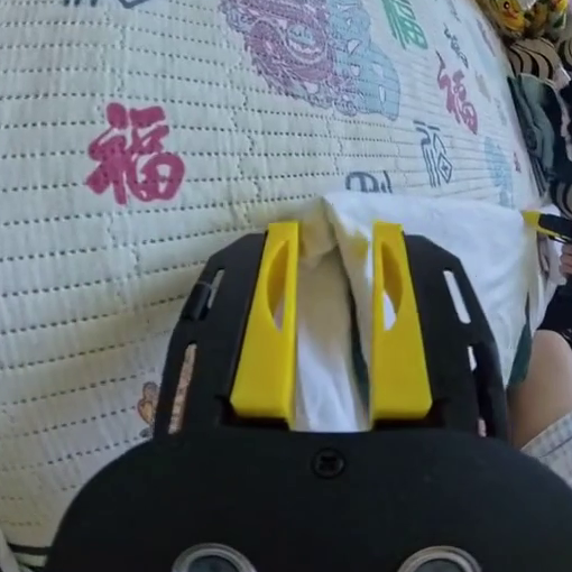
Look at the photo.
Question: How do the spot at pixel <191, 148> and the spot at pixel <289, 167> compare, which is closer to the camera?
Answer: spot at pixel <191, 148>

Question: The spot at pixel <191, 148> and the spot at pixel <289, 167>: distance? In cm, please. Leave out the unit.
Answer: 7.6

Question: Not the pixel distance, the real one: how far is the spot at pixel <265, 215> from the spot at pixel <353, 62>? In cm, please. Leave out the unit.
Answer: 20.4

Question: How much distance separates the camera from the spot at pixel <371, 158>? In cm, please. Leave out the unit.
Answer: 27.4

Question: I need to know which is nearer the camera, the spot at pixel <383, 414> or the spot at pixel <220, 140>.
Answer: spot at pixel <383, 414>

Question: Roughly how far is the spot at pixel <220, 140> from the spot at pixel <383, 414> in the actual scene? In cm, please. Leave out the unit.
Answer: 18.6

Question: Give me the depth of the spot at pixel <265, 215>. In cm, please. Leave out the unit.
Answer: 21.3

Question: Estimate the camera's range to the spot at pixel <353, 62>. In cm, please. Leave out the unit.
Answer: 26.4

